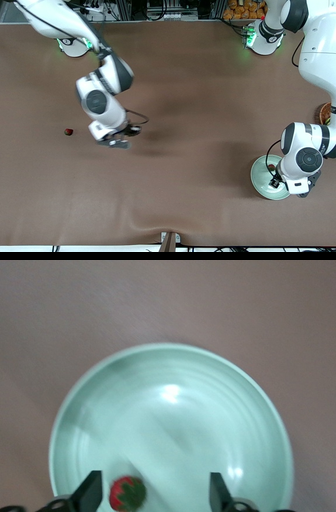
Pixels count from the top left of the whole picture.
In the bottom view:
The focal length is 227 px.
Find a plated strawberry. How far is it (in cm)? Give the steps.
Location: (128, 496)
Opposite edges: (109, 495), (145, 495)
Size in the image = 145 − 109 = 36 px
True size ≈ 3.2 cm
Depth = focal length × true size / size in the image = 227 × 3.2 / 36 = 20.2 cm
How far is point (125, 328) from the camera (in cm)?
21.1
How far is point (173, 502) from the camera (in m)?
0.206
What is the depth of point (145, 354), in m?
0.188
